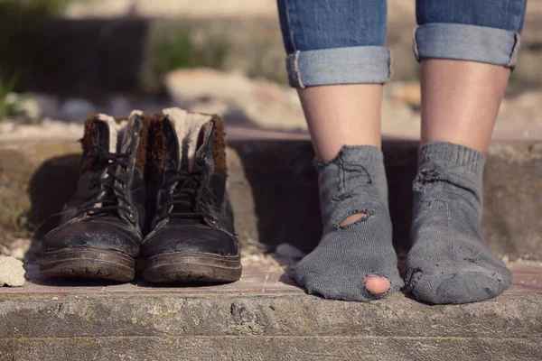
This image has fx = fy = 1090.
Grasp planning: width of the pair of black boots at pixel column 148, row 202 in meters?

0.2 metres

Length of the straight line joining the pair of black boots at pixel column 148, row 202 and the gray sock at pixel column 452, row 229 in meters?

0.4 metres

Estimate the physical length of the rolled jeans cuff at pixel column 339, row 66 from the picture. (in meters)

0.1 metres

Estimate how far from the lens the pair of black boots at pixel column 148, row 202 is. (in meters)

1.3 metres

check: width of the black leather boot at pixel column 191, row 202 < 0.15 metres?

yes

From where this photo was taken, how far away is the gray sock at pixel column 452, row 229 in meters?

1.2 metres

